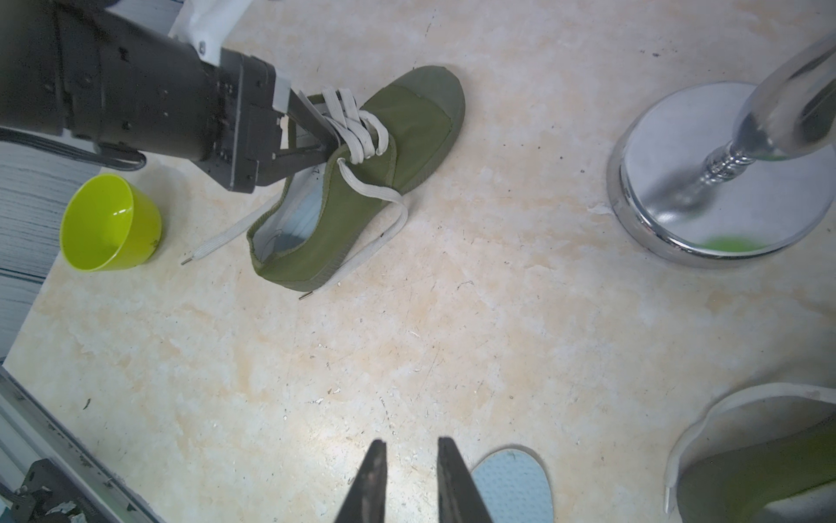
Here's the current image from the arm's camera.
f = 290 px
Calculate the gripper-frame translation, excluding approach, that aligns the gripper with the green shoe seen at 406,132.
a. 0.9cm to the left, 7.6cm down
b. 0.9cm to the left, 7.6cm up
b
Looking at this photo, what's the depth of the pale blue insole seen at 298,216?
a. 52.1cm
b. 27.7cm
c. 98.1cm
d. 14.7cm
b
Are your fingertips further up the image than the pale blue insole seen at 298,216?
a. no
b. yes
a
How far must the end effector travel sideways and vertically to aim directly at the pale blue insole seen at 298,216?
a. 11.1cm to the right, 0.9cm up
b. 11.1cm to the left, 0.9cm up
b
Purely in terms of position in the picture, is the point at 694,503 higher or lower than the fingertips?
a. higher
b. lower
b
